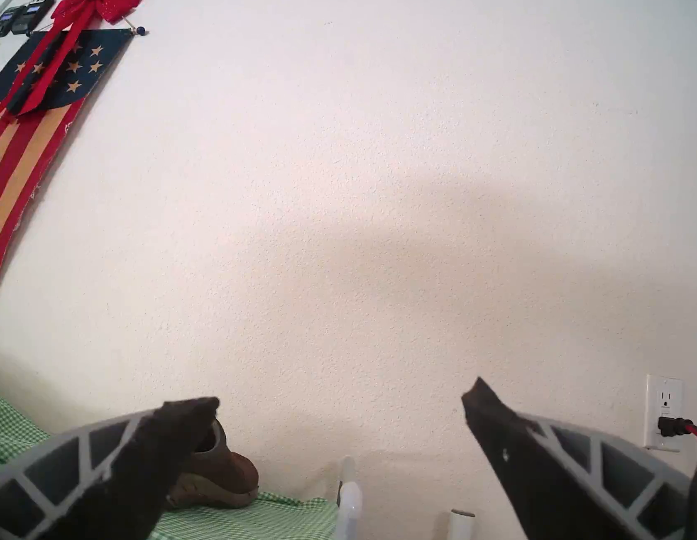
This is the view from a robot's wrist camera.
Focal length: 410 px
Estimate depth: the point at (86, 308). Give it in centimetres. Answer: 62.0 centimeters.
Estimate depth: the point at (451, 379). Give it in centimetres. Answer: 57.1 centimeters.
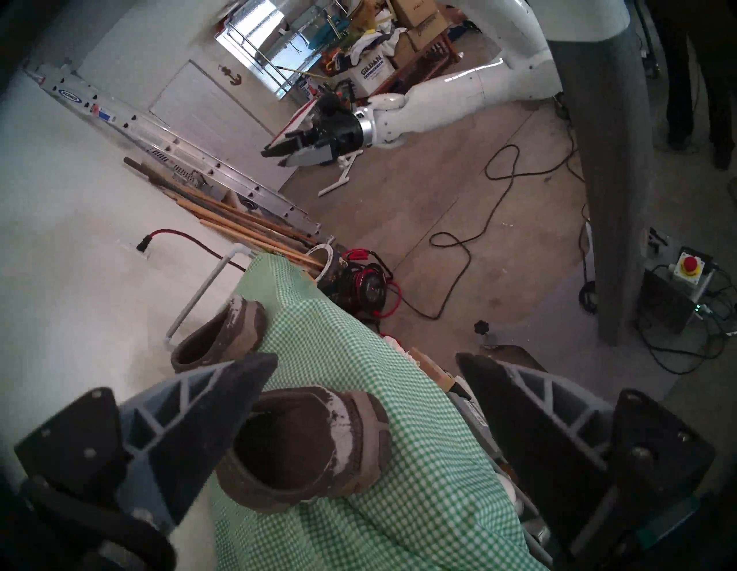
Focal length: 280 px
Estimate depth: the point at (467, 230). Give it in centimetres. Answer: 157.3 centimeters.
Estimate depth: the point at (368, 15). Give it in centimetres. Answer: 222.1 centimeters.
